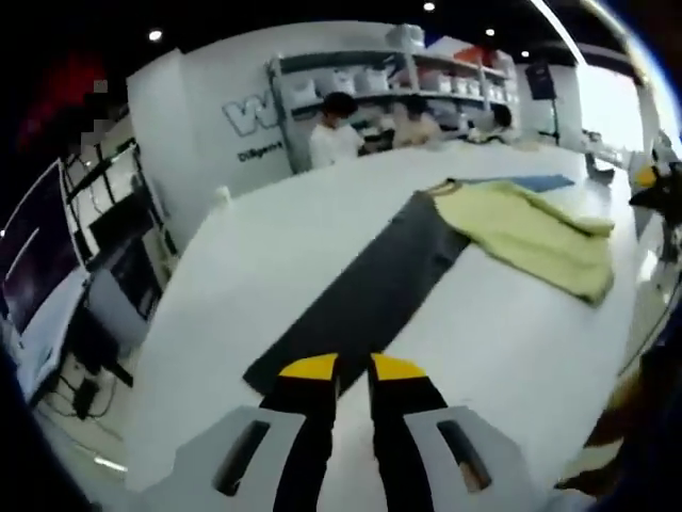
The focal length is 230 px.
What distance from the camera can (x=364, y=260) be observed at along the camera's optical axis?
30.8cm

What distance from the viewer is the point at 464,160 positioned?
2.429 feet

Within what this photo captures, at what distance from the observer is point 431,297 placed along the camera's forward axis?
22.7cm

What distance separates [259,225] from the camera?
53.0cm

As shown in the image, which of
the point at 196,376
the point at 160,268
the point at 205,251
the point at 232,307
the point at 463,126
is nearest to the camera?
the point at 196,376

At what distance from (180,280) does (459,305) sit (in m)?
0.50

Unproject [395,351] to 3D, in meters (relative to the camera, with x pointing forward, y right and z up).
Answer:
(0.182, 0.043, -0.082)

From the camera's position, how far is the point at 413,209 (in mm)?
413

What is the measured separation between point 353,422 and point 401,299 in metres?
0.14

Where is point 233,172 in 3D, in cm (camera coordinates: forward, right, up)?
(226.0, -130.0, 98.1)

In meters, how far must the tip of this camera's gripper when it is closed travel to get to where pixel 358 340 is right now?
0.08

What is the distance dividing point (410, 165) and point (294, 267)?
63.9 cm

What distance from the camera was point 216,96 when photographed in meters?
1.75

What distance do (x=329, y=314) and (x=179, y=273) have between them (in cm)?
40.1

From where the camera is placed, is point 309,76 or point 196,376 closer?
point 196,376

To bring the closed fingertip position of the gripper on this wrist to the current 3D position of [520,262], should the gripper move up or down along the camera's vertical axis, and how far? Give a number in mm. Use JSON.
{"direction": "up", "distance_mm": 43}

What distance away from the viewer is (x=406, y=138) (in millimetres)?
1895

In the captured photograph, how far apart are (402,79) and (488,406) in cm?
332.5

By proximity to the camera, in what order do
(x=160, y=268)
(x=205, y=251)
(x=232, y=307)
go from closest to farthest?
(x=232, y=307) < (x=205, y=251) < (x=160, y=268)

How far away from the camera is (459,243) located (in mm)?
289

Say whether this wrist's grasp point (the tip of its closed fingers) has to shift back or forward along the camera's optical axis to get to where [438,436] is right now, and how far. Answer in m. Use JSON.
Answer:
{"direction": "back", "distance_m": 0.074}

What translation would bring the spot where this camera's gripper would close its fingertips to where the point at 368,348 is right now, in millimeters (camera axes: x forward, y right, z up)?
(68, 22, -32)

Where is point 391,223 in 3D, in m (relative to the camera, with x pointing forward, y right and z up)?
(0.383, 0.078, 0.058)

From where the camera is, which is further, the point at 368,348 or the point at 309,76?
the point at 309,76

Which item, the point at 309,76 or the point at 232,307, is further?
the point at 309,76

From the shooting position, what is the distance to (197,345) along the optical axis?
225 mm

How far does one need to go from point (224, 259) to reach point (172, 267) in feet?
7.80
